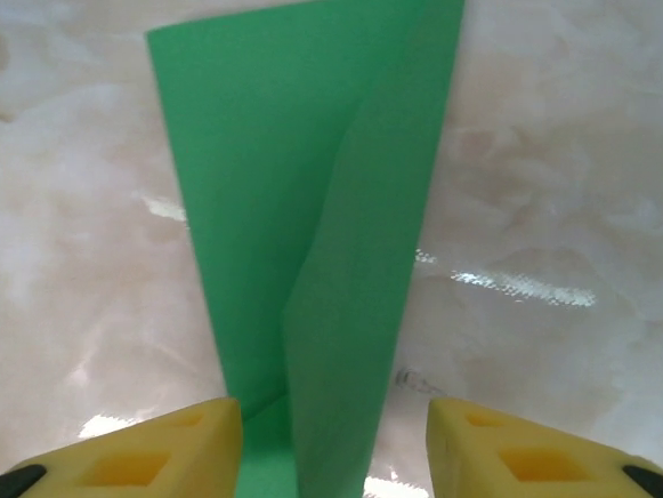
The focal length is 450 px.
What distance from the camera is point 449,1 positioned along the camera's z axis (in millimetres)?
118

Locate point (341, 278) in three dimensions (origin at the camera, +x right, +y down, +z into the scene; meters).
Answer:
(0.003, 0.007, 0.114)

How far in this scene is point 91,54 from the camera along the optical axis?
124 mm

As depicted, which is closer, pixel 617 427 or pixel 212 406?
pixel 212 406

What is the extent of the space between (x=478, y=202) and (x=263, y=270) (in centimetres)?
6.1

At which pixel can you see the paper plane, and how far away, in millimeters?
(308, 256), 118 millimeters

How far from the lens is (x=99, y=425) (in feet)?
0.42

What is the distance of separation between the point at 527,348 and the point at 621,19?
0.09 metres

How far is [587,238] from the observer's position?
0.393 ft

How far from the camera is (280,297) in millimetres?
122

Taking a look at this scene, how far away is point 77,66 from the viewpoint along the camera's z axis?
125mm

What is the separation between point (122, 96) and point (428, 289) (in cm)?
10.0

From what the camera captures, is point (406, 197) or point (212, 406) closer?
point (212, 406)

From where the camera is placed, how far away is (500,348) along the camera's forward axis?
0.12 m

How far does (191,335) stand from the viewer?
126mm

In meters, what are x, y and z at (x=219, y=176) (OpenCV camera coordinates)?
(-0.030, -0.020, 0.122)

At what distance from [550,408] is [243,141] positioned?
4.37 inches
